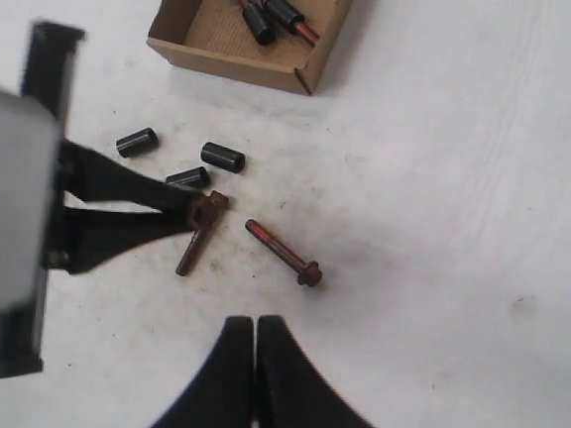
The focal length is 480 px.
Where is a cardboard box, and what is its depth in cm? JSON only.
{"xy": [235, 61], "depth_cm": 38.4}
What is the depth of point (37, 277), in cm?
16.0
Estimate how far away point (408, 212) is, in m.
0.342
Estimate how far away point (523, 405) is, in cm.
28.7
